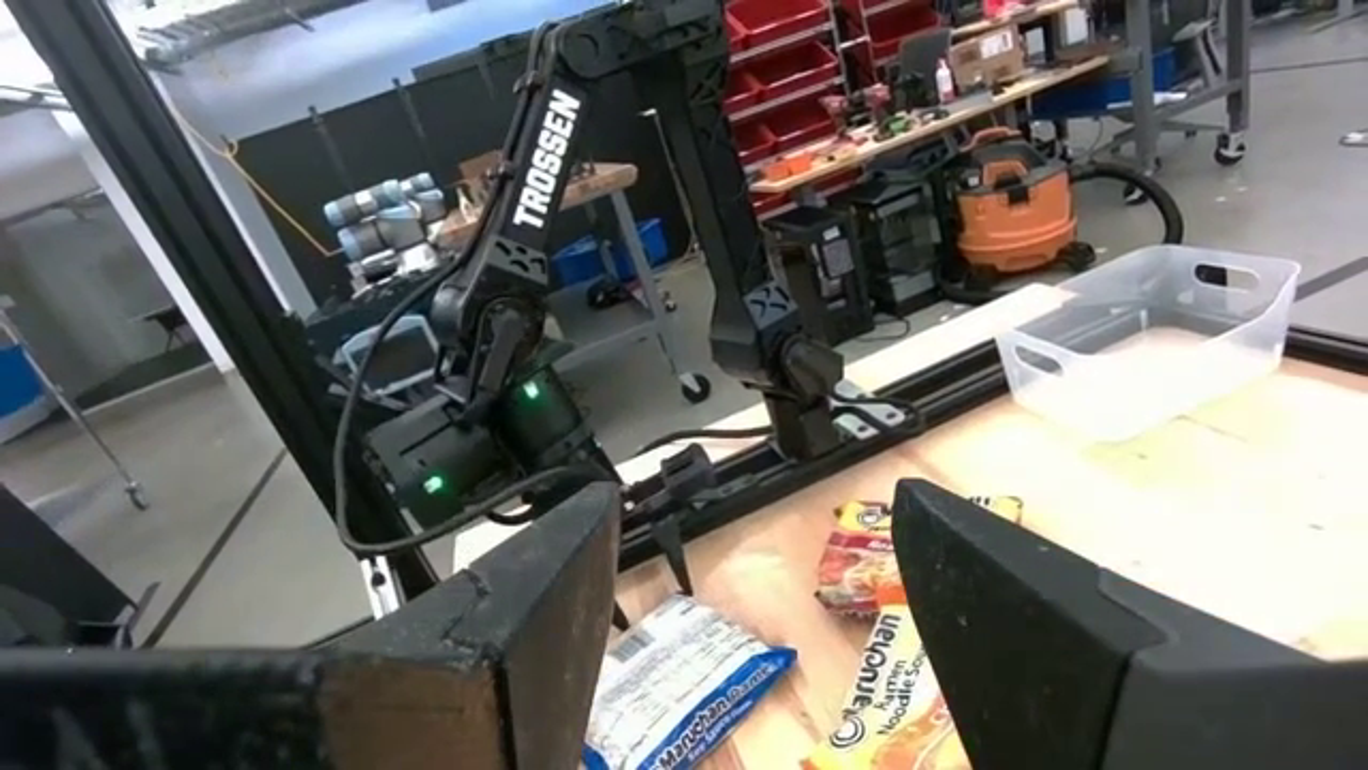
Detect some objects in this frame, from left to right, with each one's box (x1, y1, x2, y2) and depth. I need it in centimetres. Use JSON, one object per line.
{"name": "blue white noodle packet", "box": [581, 595, 797, 770], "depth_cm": 41.0}
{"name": "wooden workbench", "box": [686, 284, 1368, 770], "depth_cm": 43.5}
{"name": "red storage bin", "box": [748, 41, 838, 101], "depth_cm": 407.6}
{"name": "wooden workbench", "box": [750, 56, 1107, 195], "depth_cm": 295.4}
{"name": "red storage bin", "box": [765, 98, 836, 152], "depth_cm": 399.6}
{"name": "red yellow noodle packet", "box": [802, 586, 970, 770], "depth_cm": 35.1}
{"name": "red yellow noodle packet", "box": [814, 496, 1022, 616], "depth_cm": 45.6}
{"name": "orange shop vacuum", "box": [938, 126, 1184, 304], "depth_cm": 270.5}
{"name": "cardboard box", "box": [949, 26, 1026, 94], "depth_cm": 319.5}
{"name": "clear plastic bin", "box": [996, 246, 1300, 443], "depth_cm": 64.2}
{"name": "blue plastic bin", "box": [1030, 47, 1178, 120], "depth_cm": 321.1}

